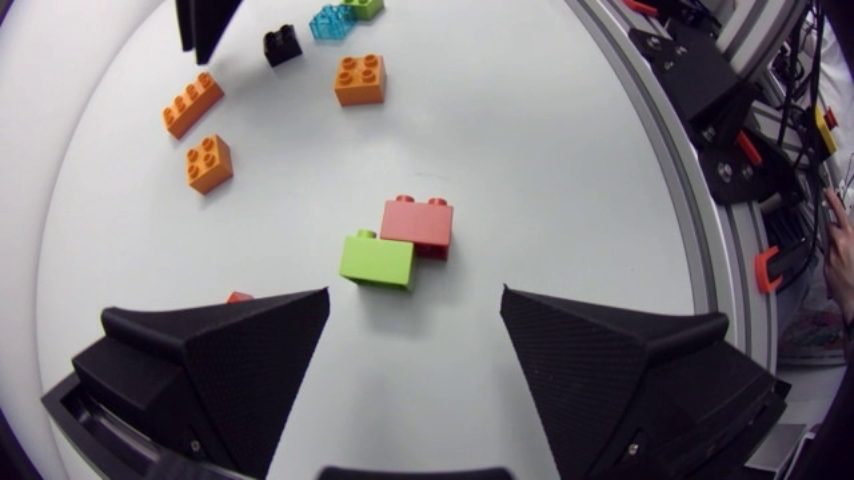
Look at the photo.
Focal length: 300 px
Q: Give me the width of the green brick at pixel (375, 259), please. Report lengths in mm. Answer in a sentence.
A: The green brick at pixel (375, 259) is approximately 20 mm in width.
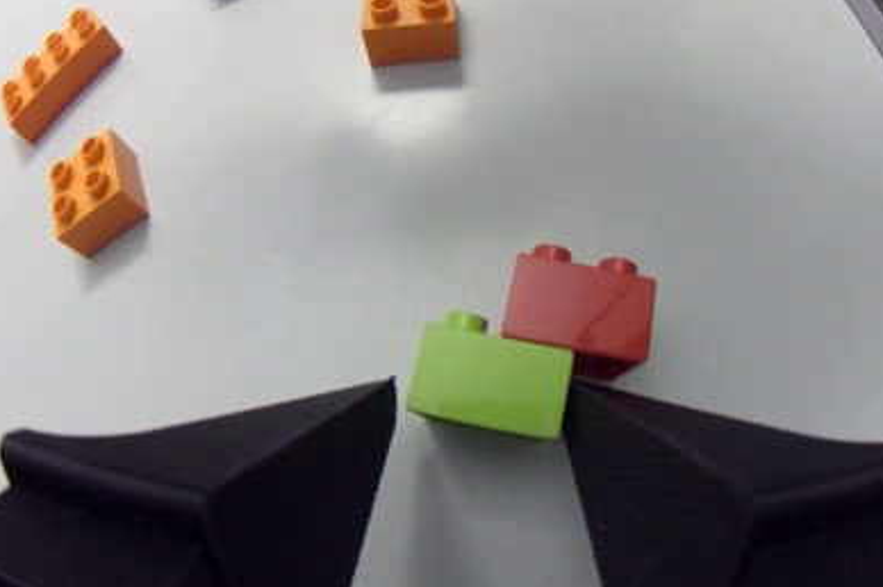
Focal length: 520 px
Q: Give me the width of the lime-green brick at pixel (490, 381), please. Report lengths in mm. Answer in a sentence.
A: The lime-green brick at pixel (490, 381) is approximately 24 mm in width.
